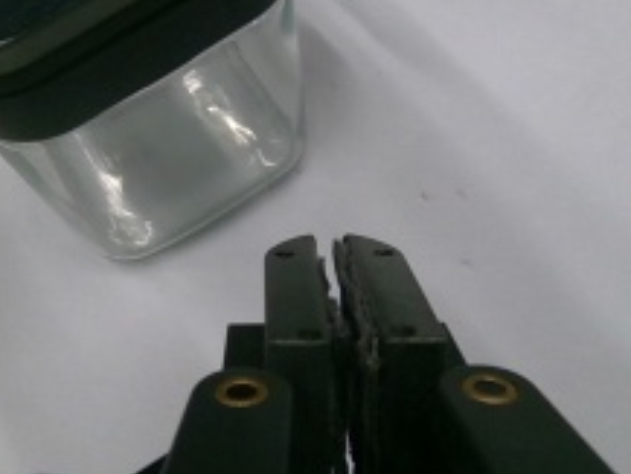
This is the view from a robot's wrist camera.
**Question:** Please estimate how far the surface at [36, 405] lies from the surface at [178, 385].
**Answer:** approximately 0.038m

**Question:** Tell me the distance between the surface at [373, 364] and the jar @ [109, 56].
**Answer:** approximately 0.070m

**Question:** From where the camera stands, is the jar @ [109, 56] or the surface at [178, 385] closer?
**Answer:** the jar @ [109, 56]

